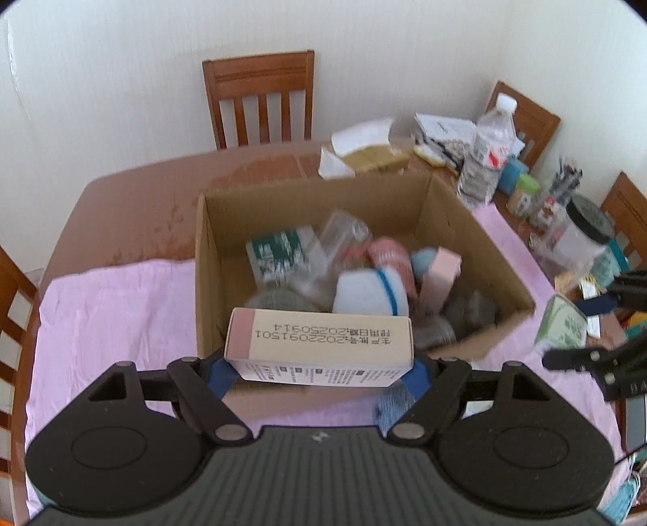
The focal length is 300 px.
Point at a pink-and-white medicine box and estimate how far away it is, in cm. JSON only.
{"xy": [319, 348], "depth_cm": 11.6}
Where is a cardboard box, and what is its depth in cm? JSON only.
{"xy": [476, 243], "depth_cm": 30.9}
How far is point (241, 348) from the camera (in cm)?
11.5
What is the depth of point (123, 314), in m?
0.314
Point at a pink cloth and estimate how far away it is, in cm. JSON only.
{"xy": [113, 308], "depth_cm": 31.9}
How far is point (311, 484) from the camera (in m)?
0.044
